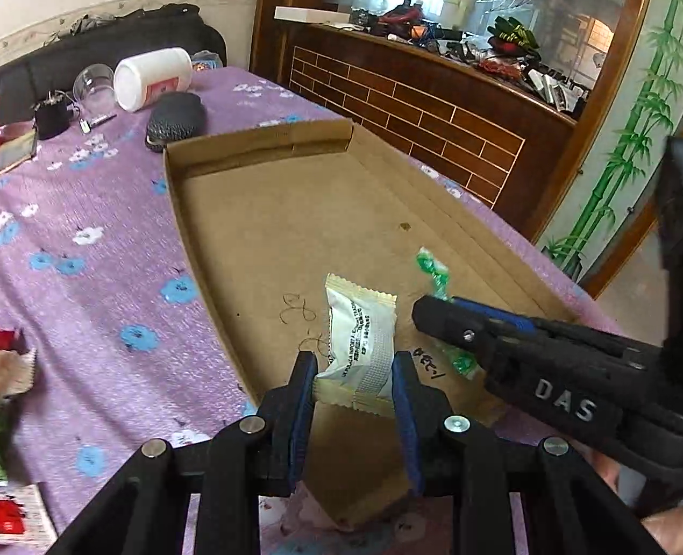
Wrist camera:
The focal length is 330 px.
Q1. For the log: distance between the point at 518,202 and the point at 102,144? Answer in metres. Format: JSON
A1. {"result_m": 0.933}

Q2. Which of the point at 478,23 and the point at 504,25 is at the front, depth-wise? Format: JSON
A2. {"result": "point at 504,25"}

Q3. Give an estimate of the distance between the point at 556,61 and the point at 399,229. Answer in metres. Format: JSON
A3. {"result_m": 0.832}

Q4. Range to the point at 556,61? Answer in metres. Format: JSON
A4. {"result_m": 0.611}

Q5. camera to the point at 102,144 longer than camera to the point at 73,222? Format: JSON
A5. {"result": true}

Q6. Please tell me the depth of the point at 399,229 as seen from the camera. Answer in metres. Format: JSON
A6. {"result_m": 0.278}

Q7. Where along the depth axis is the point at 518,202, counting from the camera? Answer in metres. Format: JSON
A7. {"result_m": 0.807}

